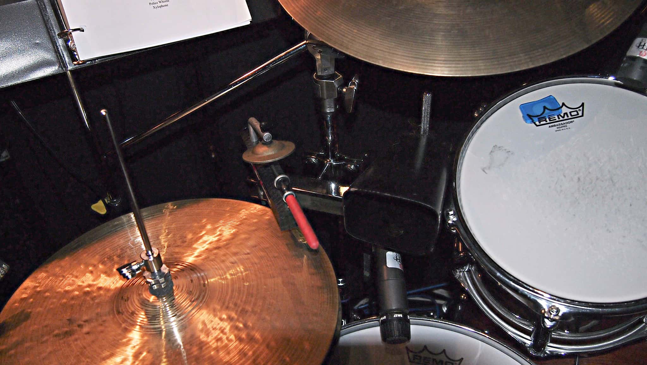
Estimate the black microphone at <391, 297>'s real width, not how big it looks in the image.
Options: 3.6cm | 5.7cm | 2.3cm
3.6cm
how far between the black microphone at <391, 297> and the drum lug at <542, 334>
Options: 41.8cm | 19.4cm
19.4cm
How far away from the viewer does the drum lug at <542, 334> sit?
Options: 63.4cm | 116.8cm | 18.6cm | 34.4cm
63.4cm
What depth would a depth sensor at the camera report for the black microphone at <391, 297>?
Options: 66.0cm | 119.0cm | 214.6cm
66.0cm
